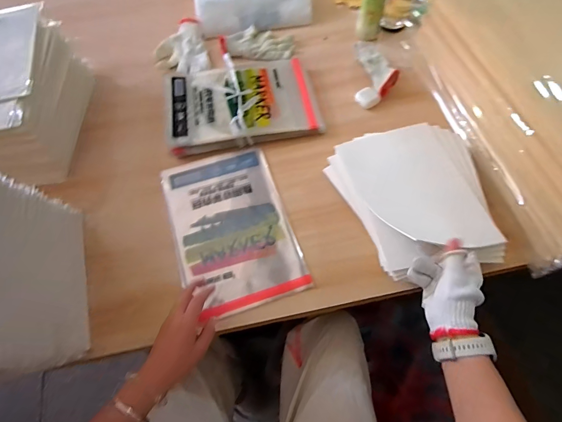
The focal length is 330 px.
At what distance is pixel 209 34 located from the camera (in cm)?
87.1

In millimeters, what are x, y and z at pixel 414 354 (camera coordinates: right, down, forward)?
(364, 392, 902)

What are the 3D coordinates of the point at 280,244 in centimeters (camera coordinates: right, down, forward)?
(-0.1, 6.2, 60.1)

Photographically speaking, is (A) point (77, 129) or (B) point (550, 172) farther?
(A) point (77, 129)

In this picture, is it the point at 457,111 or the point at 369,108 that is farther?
the point at 369,108

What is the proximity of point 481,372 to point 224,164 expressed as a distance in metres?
0.546

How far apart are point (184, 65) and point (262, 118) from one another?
0.937 ft

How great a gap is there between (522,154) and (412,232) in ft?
0.680

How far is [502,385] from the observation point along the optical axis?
36.7 centimetres

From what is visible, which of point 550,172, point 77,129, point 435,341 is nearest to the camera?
point 435,341

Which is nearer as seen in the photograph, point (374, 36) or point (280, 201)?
point (280, 201)

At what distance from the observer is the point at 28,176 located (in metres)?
0.644

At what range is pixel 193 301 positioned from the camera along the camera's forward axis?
0.462 meters

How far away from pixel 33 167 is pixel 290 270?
537 millimetres

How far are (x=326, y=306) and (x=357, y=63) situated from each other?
0.583m

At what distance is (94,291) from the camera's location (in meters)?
0.580

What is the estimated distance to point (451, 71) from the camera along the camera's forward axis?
2.151 feet

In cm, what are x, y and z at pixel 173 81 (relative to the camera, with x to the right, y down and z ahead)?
(-24.9, -29.9, 76.2)

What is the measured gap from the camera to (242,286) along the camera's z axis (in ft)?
1.910

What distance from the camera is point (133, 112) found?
818mm

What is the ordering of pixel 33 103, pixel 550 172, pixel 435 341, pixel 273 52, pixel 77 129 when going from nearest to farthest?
pixel 435 341 < pixel 550 172 < pixel 33 103 < pixel 77 129 < pixel 273 52

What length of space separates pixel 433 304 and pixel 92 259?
584 millimetres

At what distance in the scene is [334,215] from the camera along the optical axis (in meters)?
0.620
